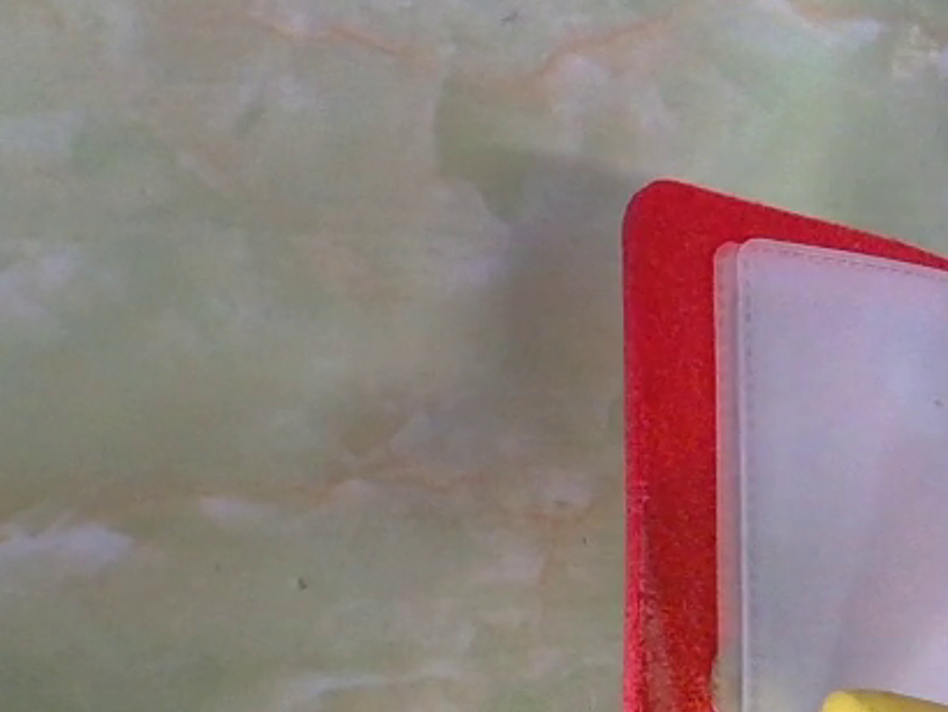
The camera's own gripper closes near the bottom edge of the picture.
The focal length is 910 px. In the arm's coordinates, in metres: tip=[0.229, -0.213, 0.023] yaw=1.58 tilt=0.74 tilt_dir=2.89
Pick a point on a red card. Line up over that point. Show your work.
Red card: at (677, 223)
Where the gripper would land: (333, 670)
Gap right in the picture ≈ 0.045 m
Gap up in the picture ≈ 0.058 m
Picture right, in the arm's axes = (cos(yaw), sin(yaw)) = (cos(1.58), sin(1.58)) = (-0.009, 1.000)
Picture up, in the arm's axes = (-sin(yaw), cos(yaw)) = (-1.000, -0.009)
Move = gap right * picture right + gap up * picture up = 0.045 * (-0.009, 1.000) + 0.058 * (-1.000, -0.009) = (-0.058, 0.044) m
New position = tip + move = (0.229, -0.213) + (-0.058, 0.044) = (0.171, -0.169) m
Distance to move = sqrt((-0.058)^2 + 0.044^2) = 0.073 m
Lined up before the move (within 0.02 m)? 0.073 >= 0.02, so no
